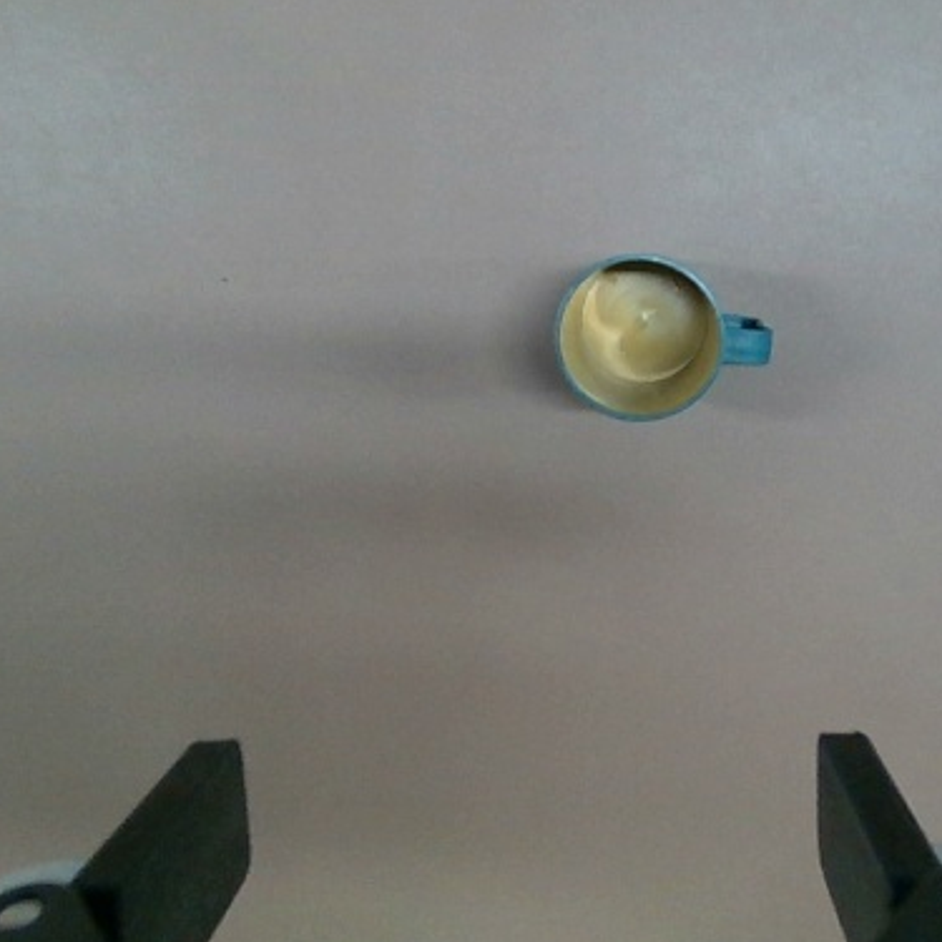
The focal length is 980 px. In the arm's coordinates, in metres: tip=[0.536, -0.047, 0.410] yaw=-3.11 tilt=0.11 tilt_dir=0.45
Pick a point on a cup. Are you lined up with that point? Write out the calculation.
Cup: at (649, 340)
Spot straight below the gripper: (643, 389)
Error right in the picture ≈ 0.003 m
Error up in the picture ≈ 0.027 m
Picture right, in the arm's axes = (cos(yaw), sin(yaw)) = (cos(-3.11), sin(-3.11)) = (-1.000, -0.032)
Picture up, in the arm's axes = (-sin(yaw), cos(yaw)) = (0.032, -1.000)
Move = error right * picture right + error up * picture up = 0.003 * (-1.000, -0.032) + 0.027 * (0.032, -1.000) = (-0.002, -0.027) m
Target = tip + move = (0.536, -0.047) + (-0.002, -0.027) = (0.534, -0.074) m
Length of the move = sqrt((-0.002)^2 + (-0.027)^2) = 0.027 m
Lined up (within 0.02 m)? 0.027 >= 0.02, so no
